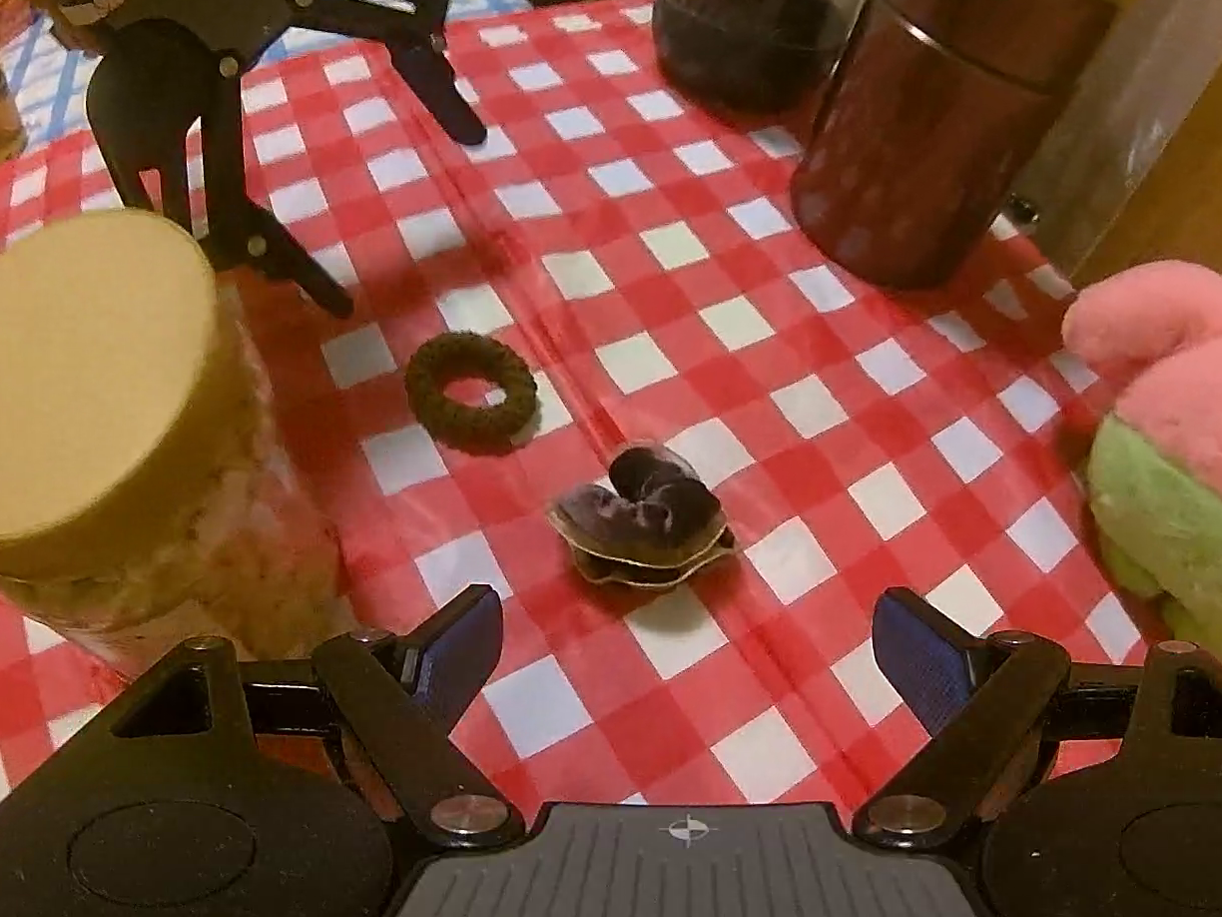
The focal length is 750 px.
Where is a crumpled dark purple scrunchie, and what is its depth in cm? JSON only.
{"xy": [645, 519], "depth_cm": 23.7}
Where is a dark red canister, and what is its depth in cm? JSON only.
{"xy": [949, 100], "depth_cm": 30.3}
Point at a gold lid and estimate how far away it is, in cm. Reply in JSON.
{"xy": [91, 410], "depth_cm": 11.4}
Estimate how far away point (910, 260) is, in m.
0.374
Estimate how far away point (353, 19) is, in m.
0.228
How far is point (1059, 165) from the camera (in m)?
1.212
